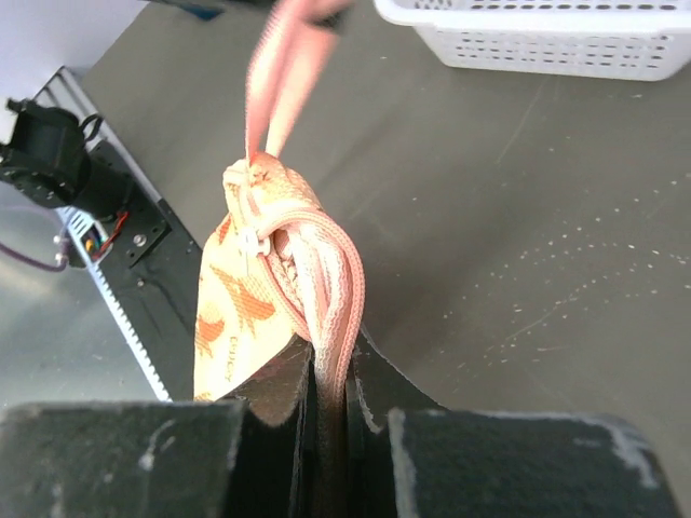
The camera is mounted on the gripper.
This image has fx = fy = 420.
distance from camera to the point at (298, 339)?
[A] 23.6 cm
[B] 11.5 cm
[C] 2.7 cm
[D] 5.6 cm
[B] 11.5 cm
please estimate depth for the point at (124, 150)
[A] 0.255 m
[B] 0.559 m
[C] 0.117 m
[B] 0.559 m
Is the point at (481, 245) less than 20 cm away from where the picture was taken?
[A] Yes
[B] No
[B] No
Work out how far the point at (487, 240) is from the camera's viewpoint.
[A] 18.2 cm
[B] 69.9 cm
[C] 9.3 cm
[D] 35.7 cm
[D] 35.7 cm
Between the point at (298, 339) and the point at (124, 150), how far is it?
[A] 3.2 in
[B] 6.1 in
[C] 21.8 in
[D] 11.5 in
[C] 21.8 in
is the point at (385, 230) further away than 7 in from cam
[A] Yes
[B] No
[A] Yes
